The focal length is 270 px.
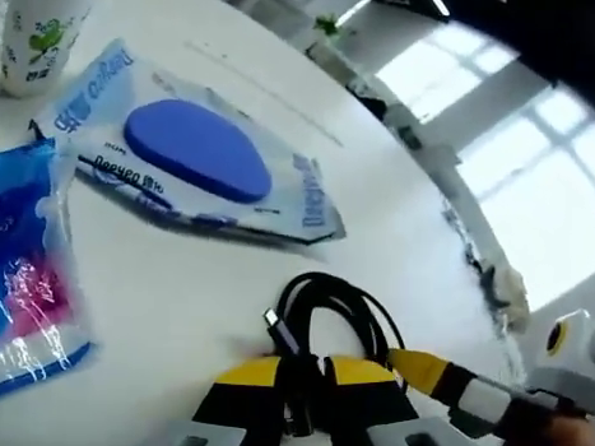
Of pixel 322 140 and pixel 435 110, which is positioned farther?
pixel 435 110

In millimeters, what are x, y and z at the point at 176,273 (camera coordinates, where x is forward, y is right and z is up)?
(121, -59, -24)

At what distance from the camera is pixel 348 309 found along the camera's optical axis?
193 mm

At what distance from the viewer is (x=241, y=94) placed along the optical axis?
0.283 metres

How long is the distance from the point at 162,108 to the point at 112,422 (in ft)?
0.585

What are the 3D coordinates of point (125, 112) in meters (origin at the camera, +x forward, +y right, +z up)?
(0.136, -0.108, 0.072)

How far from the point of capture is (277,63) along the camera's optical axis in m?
0.481

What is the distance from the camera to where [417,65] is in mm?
3235

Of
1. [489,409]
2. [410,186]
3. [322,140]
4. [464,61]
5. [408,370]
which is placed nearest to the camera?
[489,409]

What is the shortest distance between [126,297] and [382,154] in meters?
0.646

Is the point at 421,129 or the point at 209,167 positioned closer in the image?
the point at 209,167

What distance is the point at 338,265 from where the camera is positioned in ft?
0.730

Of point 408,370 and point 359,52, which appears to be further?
point 359,52

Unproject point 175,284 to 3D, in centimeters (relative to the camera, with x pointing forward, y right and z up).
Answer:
(11.7, -5.8, -2.8)

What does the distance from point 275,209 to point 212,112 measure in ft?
0.301

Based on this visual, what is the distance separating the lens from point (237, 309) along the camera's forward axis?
5.26 inches

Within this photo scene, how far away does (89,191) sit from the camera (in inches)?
4.18

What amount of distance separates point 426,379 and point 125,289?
177mm

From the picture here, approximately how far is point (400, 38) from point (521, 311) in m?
4.539

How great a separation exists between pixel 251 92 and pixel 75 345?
31.6 centimetres

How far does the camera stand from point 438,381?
132 millimetres

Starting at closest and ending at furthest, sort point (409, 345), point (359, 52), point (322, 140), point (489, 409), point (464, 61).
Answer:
point (489, 409) → point (409, 345) → point (322, 140) → point (464, 61) → point (359, 52)

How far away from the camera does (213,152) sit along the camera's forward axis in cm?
17.0
